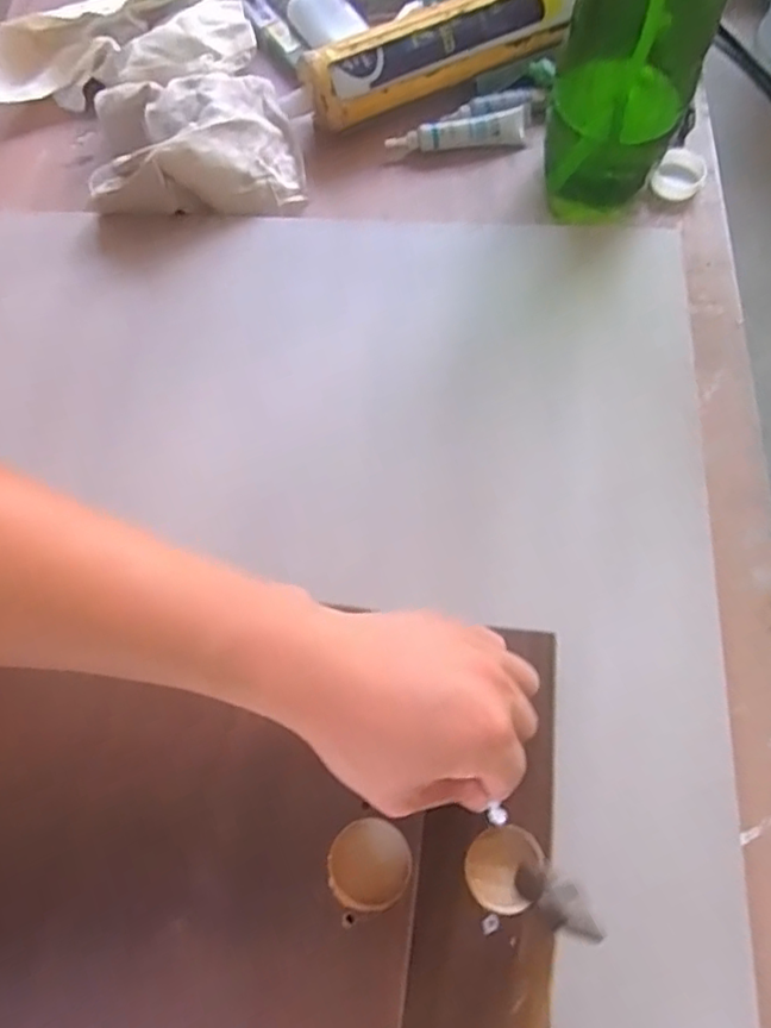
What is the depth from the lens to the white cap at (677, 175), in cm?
51.5
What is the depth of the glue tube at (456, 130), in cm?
53.1
